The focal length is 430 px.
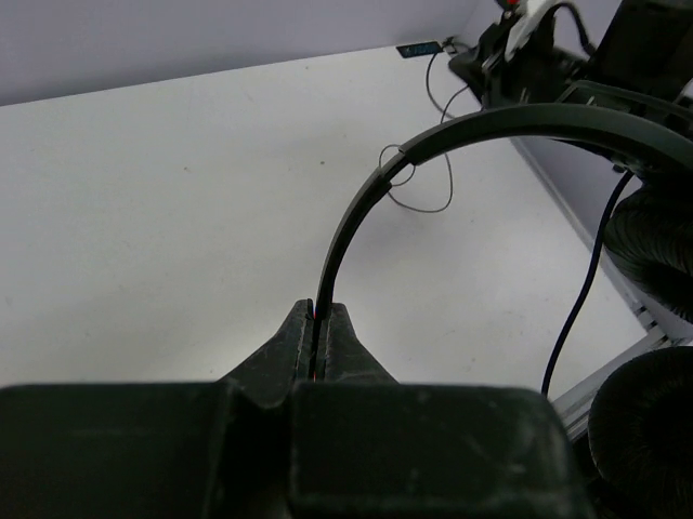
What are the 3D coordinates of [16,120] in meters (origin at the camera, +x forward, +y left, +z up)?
(0.576, 0.441, 0.196)

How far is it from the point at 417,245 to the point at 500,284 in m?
0.15

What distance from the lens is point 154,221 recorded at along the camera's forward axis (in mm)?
569

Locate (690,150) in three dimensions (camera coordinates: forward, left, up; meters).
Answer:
(0.108, -0.090, 0.029)

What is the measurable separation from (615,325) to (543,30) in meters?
0.54

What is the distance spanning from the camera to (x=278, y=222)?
617 mm

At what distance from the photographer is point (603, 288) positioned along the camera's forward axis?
72.9 cm

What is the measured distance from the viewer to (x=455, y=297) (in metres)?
0.64

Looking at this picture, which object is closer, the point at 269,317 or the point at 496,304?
the point at 269,317

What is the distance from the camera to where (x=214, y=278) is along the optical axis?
560mm

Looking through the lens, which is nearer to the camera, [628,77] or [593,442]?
[593,442]

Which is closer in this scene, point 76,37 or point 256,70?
point 76,37

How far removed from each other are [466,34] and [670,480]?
0.96 m

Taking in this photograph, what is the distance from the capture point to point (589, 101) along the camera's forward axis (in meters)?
0.35

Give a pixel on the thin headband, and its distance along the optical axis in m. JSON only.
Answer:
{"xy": [509, 120], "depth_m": 0.108}

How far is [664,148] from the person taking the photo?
0.11 meters

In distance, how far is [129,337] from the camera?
0.50m

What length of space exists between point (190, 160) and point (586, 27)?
2.238 ft
